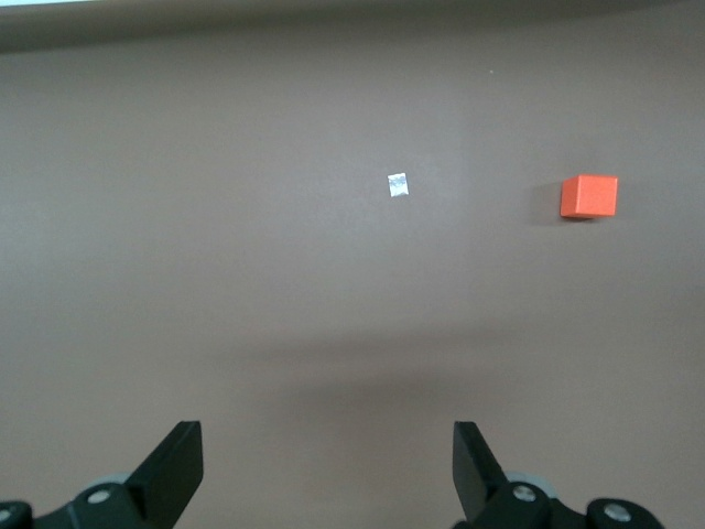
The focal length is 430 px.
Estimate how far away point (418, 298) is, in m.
0.60
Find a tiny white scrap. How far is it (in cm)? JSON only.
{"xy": [398, 181], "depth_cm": 58.9}
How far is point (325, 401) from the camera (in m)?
0.61
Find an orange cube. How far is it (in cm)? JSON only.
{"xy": [588, 197], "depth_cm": 53.0}
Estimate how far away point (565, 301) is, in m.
0.59
